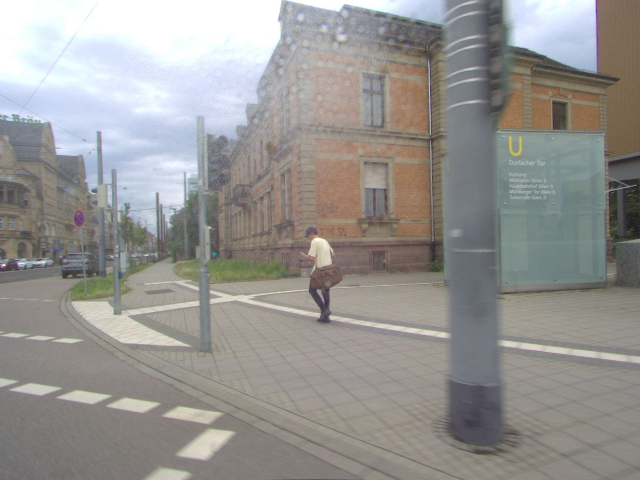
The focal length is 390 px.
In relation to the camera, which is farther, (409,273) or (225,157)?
(409,273)

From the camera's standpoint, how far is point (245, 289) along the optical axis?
527 inches

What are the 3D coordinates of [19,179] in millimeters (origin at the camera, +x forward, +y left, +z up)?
(64109, 49511, 9672)

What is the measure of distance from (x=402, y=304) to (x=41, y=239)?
80.9 metres

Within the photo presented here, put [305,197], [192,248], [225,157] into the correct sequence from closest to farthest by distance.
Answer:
[225,157] < [305,197] < [192,248]

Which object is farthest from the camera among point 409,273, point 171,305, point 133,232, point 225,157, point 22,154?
point 22,154

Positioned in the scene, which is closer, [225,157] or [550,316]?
[225,157]

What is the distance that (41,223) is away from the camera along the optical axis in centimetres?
7128

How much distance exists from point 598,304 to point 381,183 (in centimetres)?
1188

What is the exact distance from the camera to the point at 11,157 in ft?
209

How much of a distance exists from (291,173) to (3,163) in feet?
220

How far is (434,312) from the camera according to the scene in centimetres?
805

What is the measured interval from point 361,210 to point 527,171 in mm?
8871

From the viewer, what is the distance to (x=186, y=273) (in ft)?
70.5

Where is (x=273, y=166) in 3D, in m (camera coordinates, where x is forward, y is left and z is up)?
(22.77, 2.73, 4.10)

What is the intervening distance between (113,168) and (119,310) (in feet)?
11.0

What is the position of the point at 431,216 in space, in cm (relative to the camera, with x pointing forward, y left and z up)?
(2000, -562, 116)

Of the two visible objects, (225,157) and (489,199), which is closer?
(489,199)

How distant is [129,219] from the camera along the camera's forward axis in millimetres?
33900

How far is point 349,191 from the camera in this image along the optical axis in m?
18.5

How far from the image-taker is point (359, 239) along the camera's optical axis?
60.9 ft

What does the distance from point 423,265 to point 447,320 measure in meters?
12.6

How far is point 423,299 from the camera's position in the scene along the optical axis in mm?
9724
